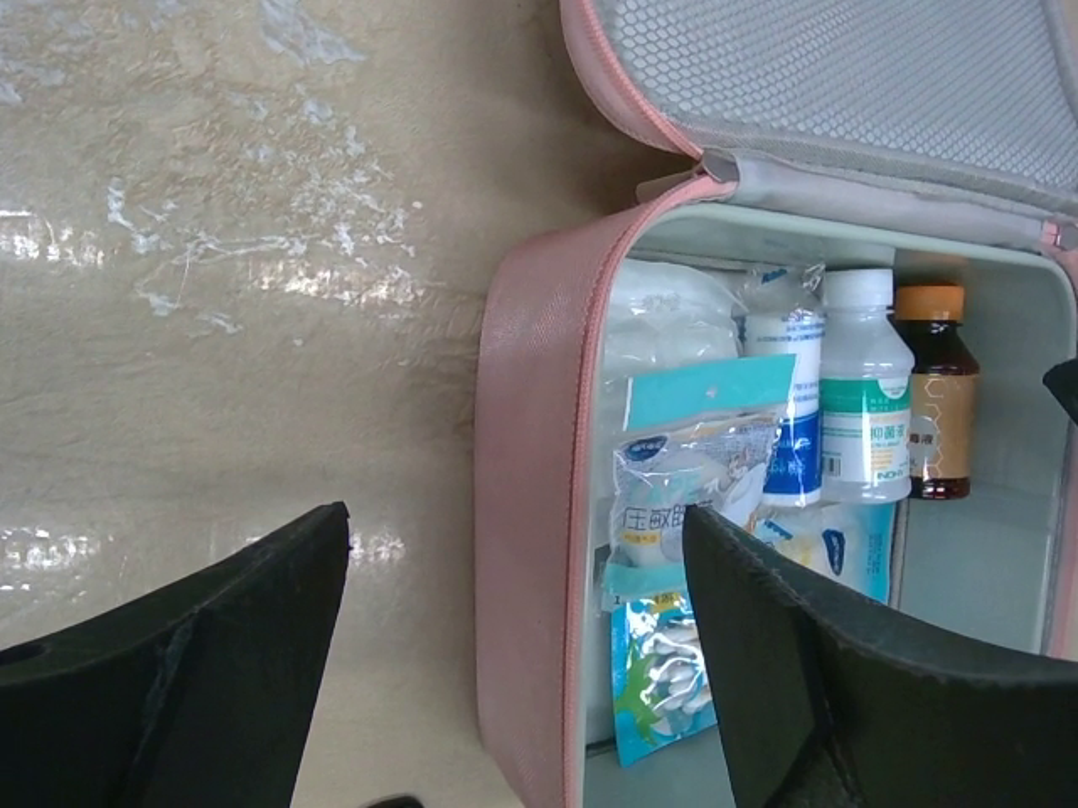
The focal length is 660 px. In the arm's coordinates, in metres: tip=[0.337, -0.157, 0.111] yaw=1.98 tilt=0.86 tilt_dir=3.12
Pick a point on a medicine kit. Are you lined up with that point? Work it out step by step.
Medicine kit: at (863, 135)
Where the gripper would land, going straight down: (403, 456)
Error right in the image ≈ 0.129 m
Error up in the image ≈ 0.110 m
Image right, in the arm's axes = (cos(yaw), sin(yaw)) = (cos(1.98), sin(1.98)) = (-0.398, 0.917)
Image up, in the arm's axes = (-sin(yaw), cos(yaw)) = (-0.917, -0.398)
Move = error right × image right + error up × image up = 0.129 × (-0.398, 0.917) + 0.110 × (-0.917, -0.398) = (-0.152, 0.075) m
New position = tip + move = (0.337, -0.157) + (-0.152, 0.075) = (0.185, -0.082) m
Distance to move = √((-0.152)² + 0.075²) = 0.169 m
Lined up (within 0.02 m)? 0.169 ≥ 0.02, so no
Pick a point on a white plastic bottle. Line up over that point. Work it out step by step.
White plastic bottle: at (866, 366)
Where the gripper would land, going straight down: (403, 456)
Error right in the image ≈ 0.181 m
Error up in the image ≈ 0.034 m
Image right, in the arm's axes = (cos(yaw), sin(yaw)) = (cos(1.98), sin(1.98)) = (-0.398, 0.917)
Image up, in the arm's axes = (-sin(yaw), cos(yaw)) = (-0.917, -0.398)
Move = error right × image right + error up × image up = 0.181 × (-0.398, 0.917) + 0.034 × (-0.917, -0.398) = (-0.103, 0.152) m
New position = tip + move = (0.337, -0.157) + (-0.103, 0.152) = (0.234, -0.005) m
Distance to move = √((-0.103)² + 0.152²) = 0.184 m
Lined up to begin with (within 0.02 m)? 0.184 ≥ 0.02, so no
